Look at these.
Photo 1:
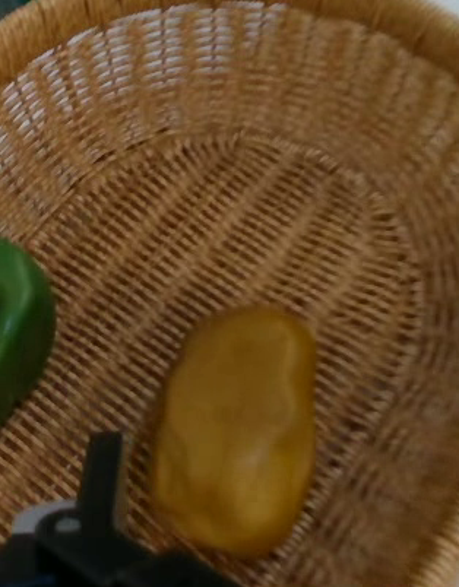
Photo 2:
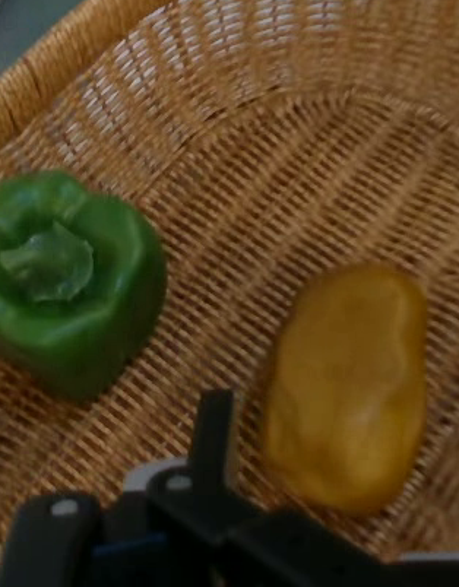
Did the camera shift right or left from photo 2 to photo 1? Right.
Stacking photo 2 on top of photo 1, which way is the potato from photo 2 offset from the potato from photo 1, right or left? Right.
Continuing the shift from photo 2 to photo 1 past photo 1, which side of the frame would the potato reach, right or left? Left.
